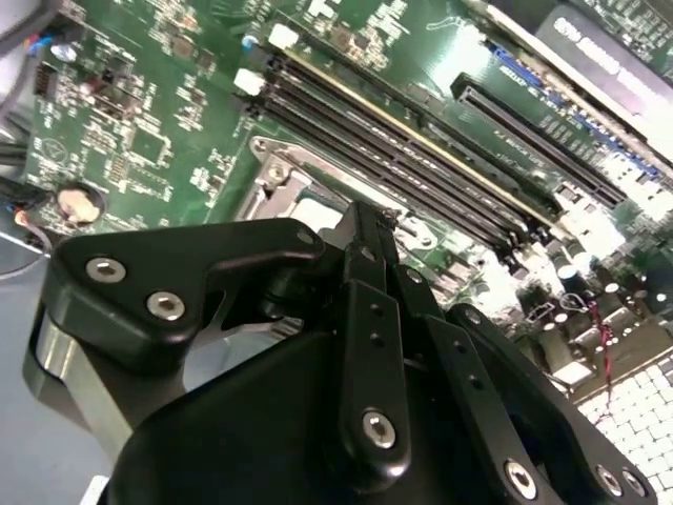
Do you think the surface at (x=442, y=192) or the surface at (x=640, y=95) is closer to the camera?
The surface at (x=640, y=95)
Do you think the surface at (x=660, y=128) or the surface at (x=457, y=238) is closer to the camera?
The surface at (x=660, y=128)
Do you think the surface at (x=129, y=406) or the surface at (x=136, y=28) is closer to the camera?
The surface at (x=129, y=406)
